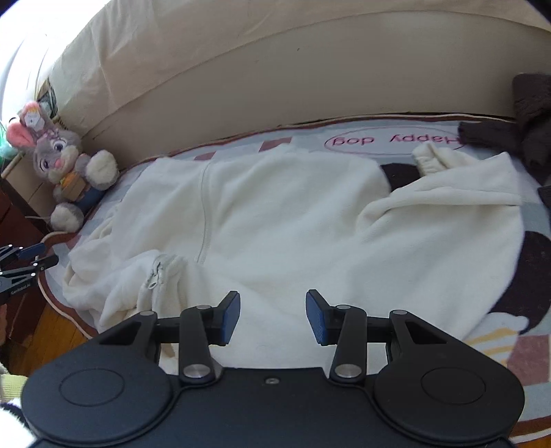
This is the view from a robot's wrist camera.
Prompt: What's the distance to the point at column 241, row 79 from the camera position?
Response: approximately 480 millimetres

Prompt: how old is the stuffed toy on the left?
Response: can't tell from the photo

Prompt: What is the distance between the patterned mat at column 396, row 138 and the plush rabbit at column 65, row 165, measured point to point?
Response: approximately 909 millimetres

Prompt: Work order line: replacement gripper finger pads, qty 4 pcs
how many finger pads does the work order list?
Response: 4 pcs

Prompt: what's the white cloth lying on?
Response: a patterned mat or rug

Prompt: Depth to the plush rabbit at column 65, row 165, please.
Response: approximately 619 millimetres

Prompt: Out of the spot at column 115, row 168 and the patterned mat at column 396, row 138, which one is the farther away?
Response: the spot at column 115, row 168

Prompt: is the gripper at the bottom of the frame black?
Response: Yes, the gripper is black.

